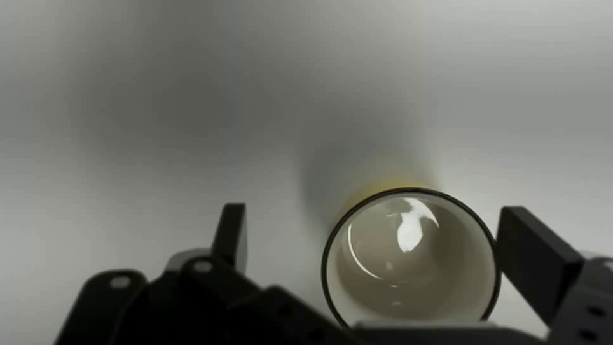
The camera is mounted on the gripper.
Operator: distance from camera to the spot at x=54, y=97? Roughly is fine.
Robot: ~338 millimetres
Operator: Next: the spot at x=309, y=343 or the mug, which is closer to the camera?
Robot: the spot at x=309, y=343
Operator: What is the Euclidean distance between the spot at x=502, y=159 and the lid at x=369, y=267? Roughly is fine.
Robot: I can't see the lid here.
